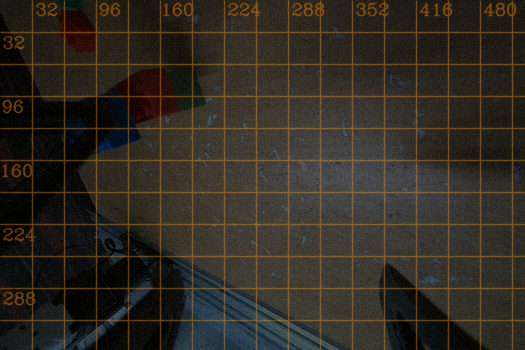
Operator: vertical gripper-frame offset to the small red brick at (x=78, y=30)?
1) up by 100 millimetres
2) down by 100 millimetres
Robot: 1
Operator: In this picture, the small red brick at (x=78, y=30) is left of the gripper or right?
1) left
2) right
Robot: 1
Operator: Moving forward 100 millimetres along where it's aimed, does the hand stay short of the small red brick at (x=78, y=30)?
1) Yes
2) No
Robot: 1
